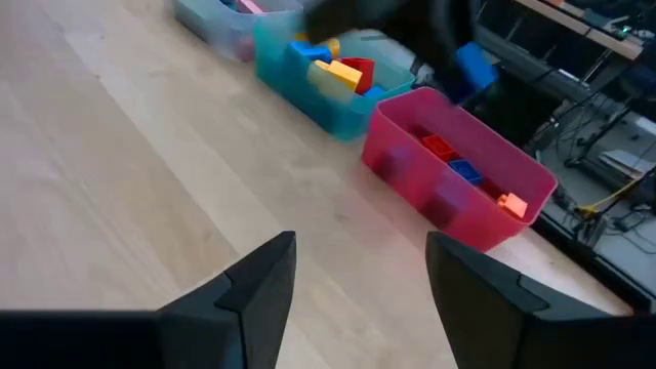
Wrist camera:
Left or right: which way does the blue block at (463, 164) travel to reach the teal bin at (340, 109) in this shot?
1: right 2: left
2: left

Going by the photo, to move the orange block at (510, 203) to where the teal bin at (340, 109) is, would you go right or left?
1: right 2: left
2: left

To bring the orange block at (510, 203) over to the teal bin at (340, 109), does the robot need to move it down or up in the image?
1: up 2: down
1: up

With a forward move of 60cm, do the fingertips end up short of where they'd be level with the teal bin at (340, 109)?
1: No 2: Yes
1: No

